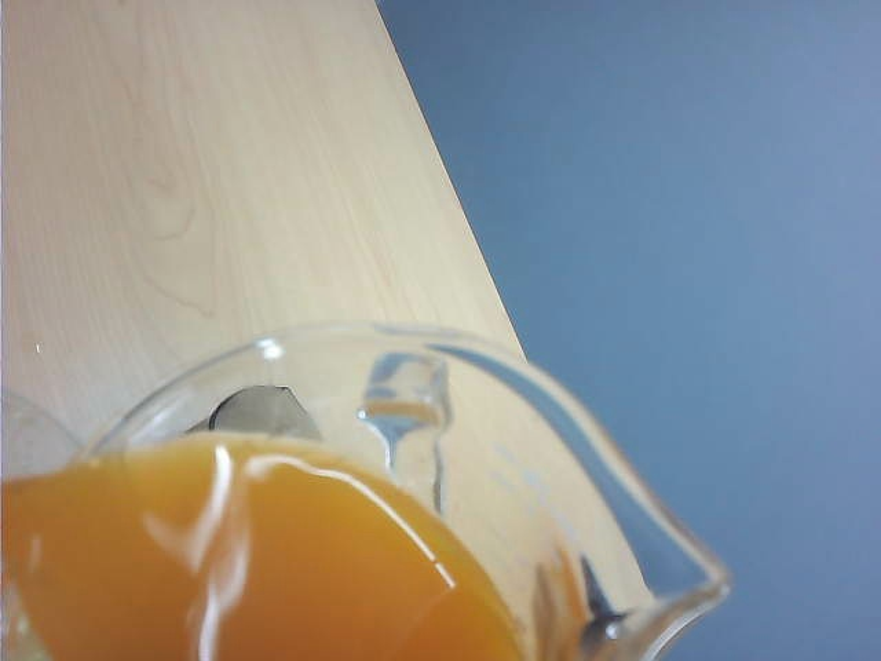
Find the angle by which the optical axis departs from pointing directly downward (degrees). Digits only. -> 58
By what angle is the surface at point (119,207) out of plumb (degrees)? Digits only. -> 90
